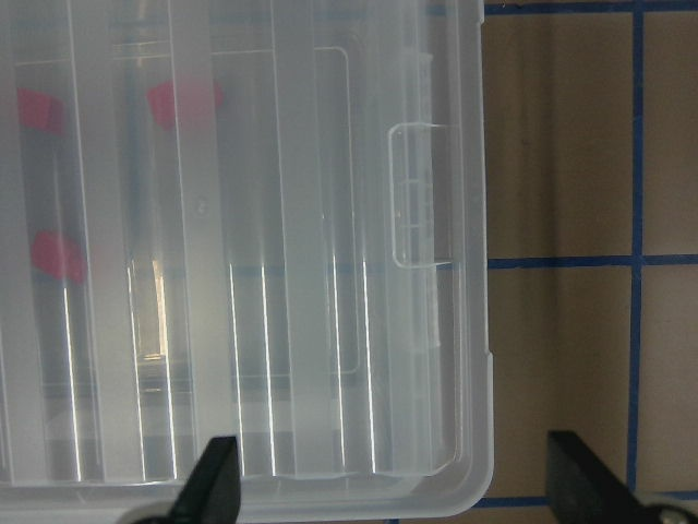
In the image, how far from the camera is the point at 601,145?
0.48 m

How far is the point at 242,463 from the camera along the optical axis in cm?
36.8

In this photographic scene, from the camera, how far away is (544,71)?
18.74 inches

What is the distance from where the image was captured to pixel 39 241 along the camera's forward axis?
1.191 feet

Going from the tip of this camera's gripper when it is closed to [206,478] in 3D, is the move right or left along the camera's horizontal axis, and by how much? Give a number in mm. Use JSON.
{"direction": "left", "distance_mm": 46}

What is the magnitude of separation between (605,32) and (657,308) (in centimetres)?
26.9

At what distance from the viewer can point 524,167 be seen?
483 mm

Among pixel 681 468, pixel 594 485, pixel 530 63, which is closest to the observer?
pixel 594 485

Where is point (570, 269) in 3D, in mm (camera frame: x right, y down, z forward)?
(213, 7, 492)

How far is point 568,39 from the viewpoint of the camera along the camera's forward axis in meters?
0.47

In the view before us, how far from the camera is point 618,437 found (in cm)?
50.6

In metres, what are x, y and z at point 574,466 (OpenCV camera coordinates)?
(0.055, 0.051, 0.126)

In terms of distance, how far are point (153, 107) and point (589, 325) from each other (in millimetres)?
436

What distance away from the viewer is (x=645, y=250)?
0.49m

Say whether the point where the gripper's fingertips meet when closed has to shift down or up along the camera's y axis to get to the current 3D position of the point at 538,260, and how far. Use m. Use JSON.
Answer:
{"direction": "up", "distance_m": 0.059}

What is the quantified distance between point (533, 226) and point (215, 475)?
42.9 centimetres

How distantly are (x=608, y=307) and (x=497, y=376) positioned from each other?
12.6cm

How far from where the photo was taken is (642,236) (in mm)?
489

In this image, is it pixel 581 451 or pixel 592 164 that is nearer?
pixel 581 451

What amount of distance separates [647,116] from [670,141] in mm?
33

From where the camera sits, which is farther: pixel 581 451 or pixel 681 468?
pixel 681 468

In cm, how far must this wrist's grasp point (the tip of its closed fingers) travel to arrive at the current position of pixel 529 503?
43.2

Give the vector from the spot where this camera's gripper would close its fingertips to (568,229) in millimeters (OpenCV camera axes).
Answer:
(198, -89, 328)

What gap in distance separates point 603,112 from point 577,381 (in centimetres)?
26.0

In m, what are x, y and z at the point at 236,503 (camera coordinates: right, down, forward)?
(-0.033, 0.068, 0.143)

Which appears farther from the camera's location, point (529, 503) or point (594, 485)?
point (529, 503)

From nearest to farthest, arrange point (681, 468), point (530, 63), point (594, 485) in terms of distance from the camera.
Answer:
1. point (594, 485)
2. point (530, 63)
3. point (681, 468)
